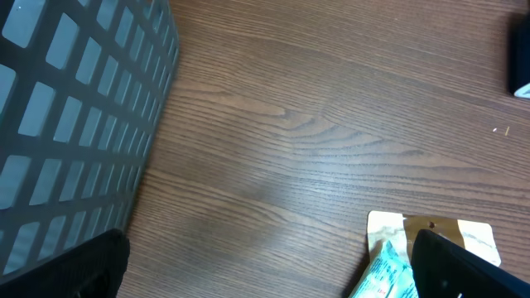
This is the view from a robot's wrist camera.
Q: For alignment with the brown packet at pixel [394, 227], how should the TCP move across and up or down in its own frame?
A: right by 16 centimetres, down by 16 centimetres
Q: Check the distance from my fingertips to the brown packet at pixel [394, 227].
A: about 30 centimetres
